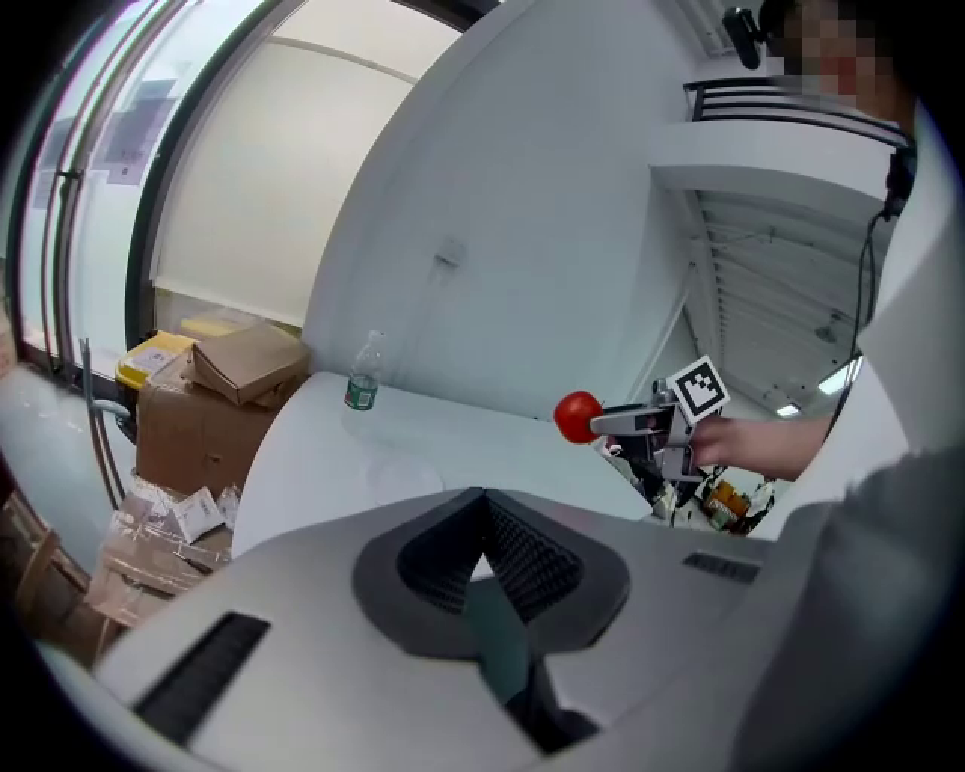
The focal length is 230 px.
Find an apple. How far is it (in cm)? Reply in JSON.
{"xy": [576, 416], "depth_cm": 31.0}
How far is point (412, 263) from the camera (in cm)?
66.5
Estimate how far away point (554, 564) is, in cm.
6.2
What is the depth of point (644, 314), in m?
1.37
